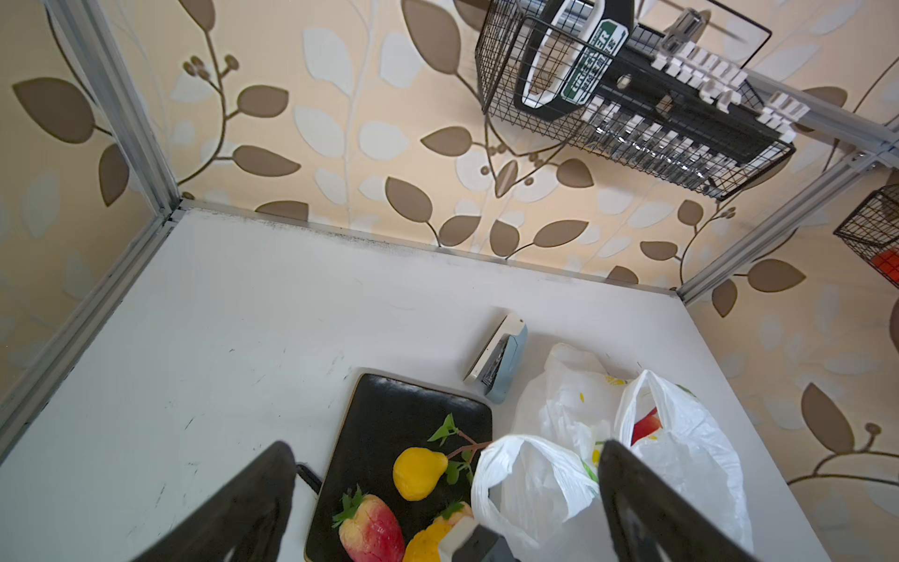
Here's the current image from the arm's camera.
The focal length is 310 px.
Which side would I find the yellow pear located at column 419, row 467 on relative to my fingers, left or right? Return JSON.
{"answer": "left"}
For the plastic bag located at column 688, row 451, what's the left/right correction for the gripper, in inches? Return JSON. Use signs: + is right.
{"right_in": 11.0}
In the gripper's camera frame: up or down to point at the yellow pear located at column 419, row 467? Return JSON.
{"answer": "down"}
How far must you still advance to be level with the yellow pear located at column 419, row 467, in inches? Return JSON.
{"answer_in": 6.9}
